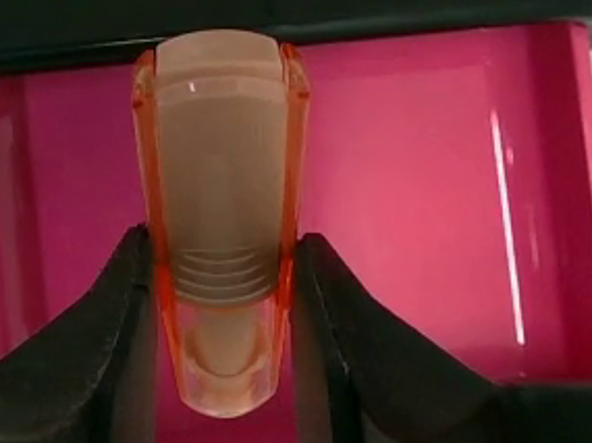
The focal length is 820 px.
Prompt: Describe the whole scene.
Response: Two dark gripper fingers reach in from the bottom of the view and hold a pale object with translucent orange edges and a clear end. Behind it is a bright pink, shiny surface with raised sides, like a tray. A dark band runs along the top of the picture.

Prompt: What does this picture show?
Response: It shows a dark gripper holding a translucent orange and beige object over a glossy pink tray-like surface.

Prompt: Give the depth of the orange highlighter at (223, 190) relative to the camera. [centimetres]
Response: I'd estimate 12.2 cm.

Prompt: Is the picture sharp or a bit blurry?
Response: It is a bit soft and blurry, with little fine detail.

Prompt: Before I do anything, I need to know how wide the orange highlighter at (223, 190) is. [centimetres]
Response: roughly 2.4 cm

